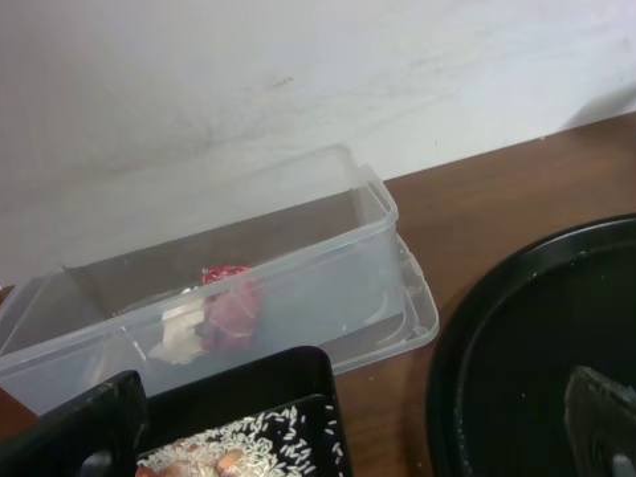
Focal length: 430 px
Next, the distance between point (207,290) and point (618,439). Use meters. 0.25
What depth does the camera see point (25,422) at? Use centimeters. 41
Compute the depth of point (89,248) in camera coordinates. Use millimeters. 678
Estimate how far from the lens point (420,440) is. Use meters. 0.26
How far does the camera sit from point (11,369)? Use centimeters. 30
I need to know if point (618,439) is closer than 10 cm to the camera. yep
